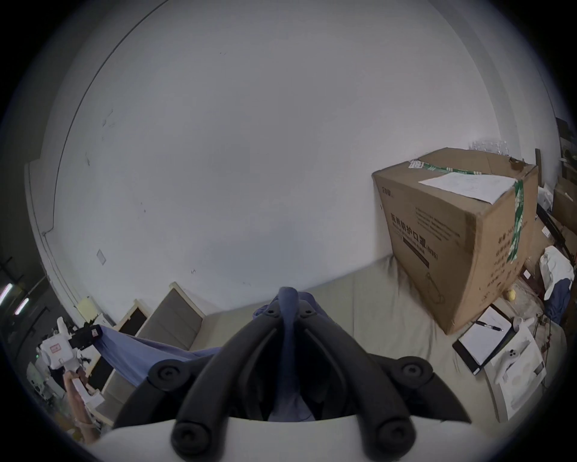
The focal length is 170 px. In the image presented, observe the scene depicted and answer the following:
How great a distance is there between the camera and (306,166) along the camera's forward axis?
2.494 ft

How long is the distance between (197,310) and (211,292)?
0.279 m

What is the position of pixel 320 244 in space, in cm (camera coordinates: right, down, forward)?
(17.3, 7.0, 91.6)

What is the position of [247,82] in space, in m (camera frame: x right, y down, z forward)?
(-0.193, -0.703, 0.595)

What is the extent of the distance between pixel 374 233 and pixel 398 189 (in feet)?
1.210

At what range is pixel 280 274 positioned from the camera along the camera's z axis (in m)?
1.004

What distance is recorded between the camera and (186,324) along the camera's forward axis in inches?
39.86

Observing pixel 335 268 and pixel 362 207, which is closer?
pixel 362 207

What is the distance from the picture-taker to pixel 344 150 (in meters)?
0.718

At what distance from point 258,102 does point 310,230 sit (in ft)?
2.256

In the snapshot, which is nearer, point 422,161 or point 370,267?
point 422,161

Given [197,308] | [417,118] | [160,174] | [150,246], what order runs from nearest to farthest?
1. [417,118]
2. [160,174]
3. [150,246]
4. [197,308]

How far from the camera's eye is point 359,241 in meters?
0.897

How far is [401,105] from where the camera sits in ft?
1.895

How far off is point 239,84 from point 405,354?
4.348 feet

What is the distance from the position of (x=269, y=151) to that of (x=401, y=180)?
1.899 ft

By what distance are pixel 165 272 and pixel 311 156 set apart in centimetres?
129.9

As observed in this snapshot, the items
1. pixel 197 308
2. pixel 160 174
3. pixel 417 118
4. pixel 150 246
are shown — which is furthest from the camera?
pixel 197 308

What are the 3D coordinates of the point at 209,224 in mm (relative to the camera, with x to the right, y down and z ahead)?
(-448, -39, 905)

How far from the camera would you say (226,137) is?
0.714 metres

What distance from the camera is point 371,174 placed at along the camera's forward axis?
752 millimetres

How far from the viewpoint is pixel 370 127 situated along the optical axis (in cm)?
65.6
